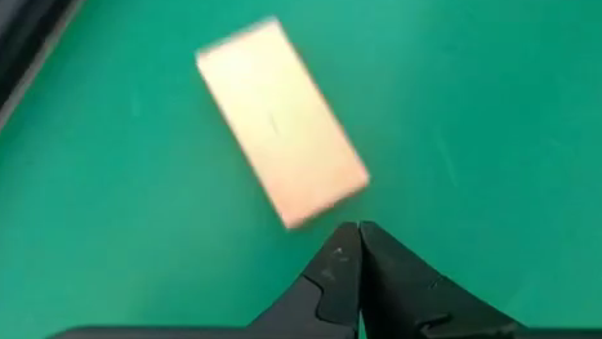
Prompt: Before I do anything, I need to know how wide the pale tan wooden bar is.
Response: ~2.9 centimetres

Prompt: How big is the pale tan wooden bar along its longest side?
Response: ~6.4 centimetres

